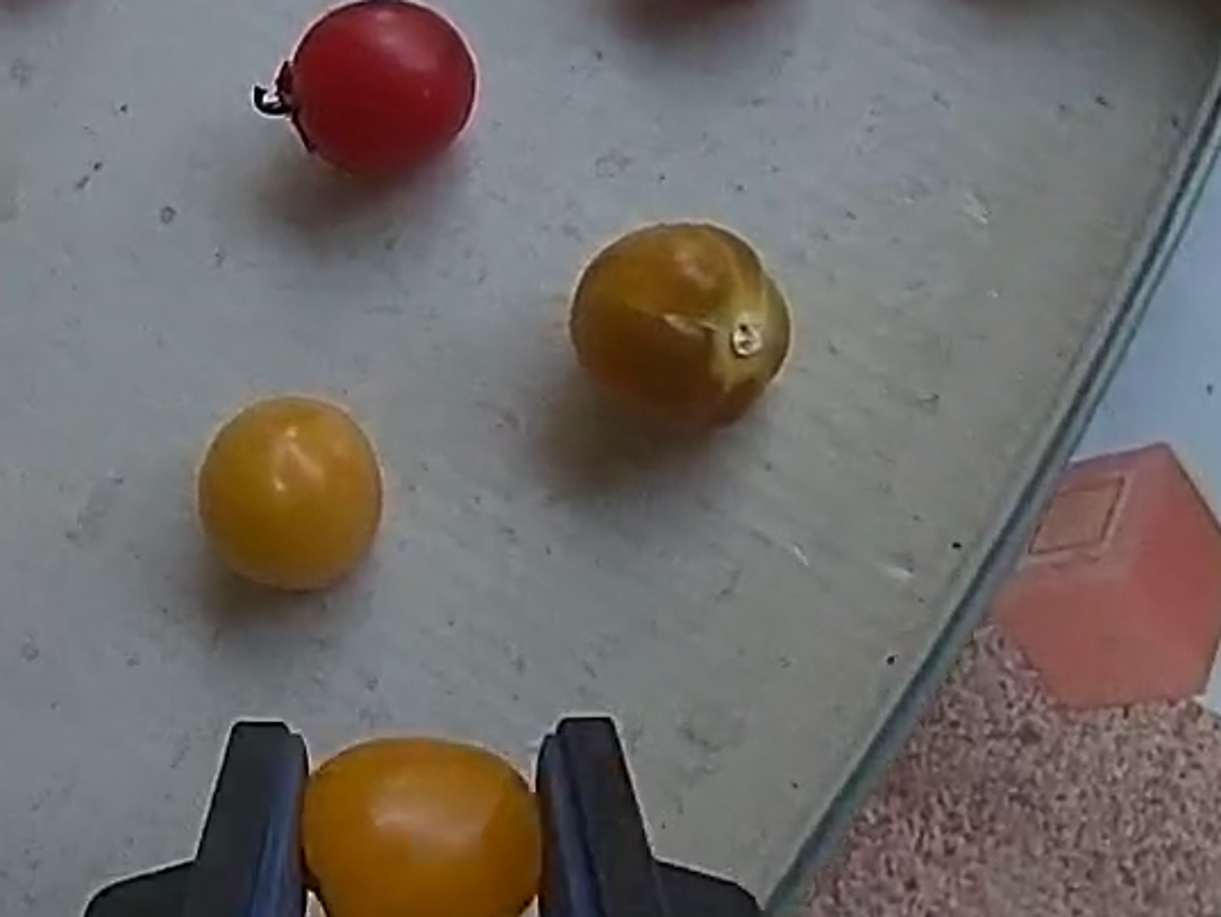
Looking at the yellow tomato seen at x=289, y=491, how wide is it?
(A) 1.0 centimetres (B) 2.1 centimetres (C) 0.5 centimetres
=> B
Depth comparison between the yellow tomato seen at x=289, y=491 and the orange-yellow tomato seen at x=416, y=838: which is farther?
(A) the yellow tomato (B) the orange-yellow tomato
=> A
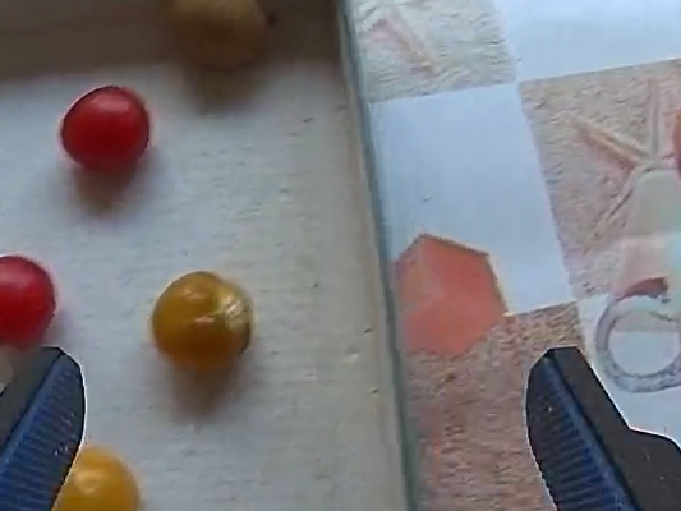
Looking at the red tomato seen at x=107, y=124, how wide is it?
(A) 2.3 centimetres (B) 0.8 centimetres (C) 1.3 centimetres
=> A
